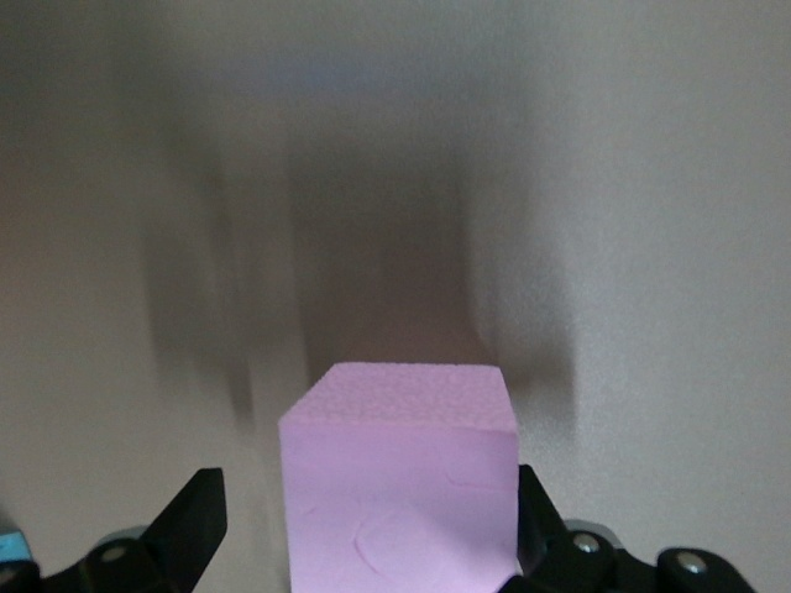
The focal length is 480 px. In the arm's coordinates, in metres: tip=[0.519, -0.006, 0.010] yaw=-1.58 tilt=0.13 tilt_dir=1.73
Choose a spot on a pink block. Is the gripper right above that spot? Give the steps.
Pink block: at (402, 462)
Where the gripper would land: (366, 472)
Offset right in the picture ≈ 0.017 m
Offset up in the picture ≈ 0.026 m
Picture right, in the arm's axes = (cos(yaw), sin(yaw)) = (cos(-1.58), sin(-1.58)) = (-0.009, -1.000)
Picture up, in the arm's axes = (-sin(yaw), cos(yaw)) = (1.000, -0.009)
Move = offset right × picture right + offset up × picture up = 0.017 × (-0.009, -1.000) + 0.026 × (1.000, -0.009) = (0.026, -0.017) m
Target = tip + move = (0.519, -0.006) + (0.026, -0.017) = (0.545, -0.023) m
Distance to move = √(0.026² + (-0.017)²) = 0.031 m
Lined up (within 0.02 m)? 0.031 ≥ 0.02, so no
